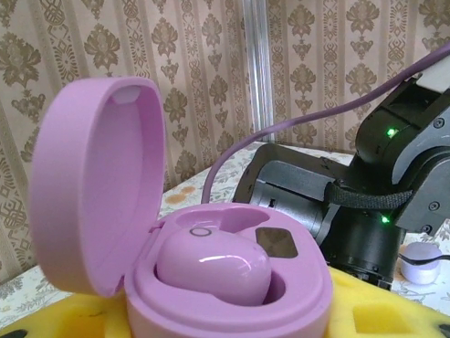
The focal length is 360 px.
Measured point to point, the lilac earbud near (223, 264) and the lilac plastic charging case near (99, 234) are 2.4 centimeters apart.
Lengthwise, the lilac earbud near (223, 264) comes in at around 2.0 centimeters.
